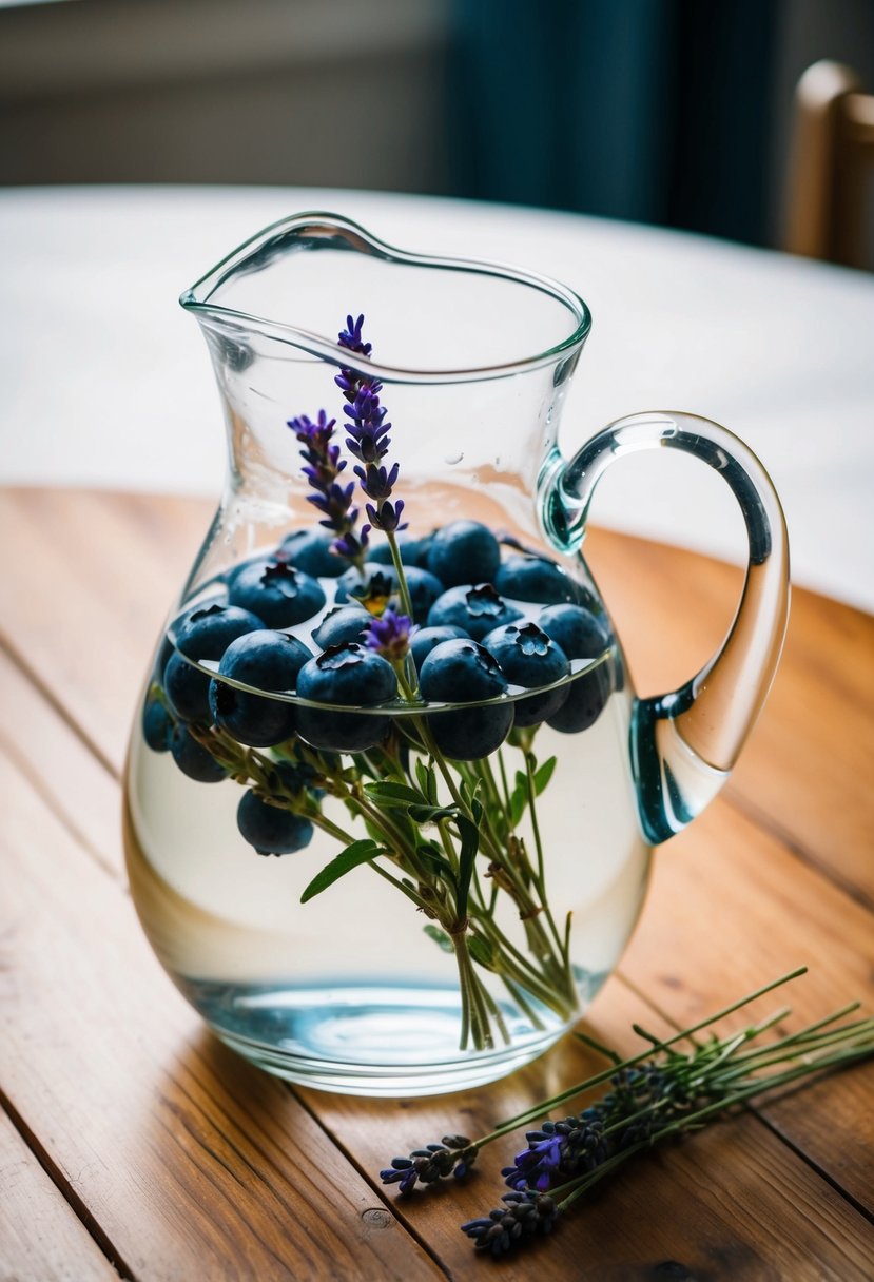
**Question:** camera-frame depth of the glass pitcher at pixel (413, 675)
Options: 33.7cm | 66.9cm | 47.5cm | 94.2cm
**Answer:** 47.5cm

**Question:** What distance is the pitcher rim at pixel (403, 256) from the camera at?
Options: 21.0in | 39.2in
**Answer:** 21.0in

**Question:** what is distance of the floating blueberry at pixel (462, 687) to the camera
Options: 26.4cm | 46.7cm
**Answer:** 46.7cm

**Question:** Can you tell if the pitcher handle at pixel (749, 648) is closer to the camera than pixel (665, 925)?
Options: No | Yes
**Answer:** Yes

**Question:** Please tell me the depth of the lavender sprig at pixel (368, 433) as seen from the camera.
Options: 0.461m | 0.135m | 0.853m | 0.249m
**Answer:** 0.461m

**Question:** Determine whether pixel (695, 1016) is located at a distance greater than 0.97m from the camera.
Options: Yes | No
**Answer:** No

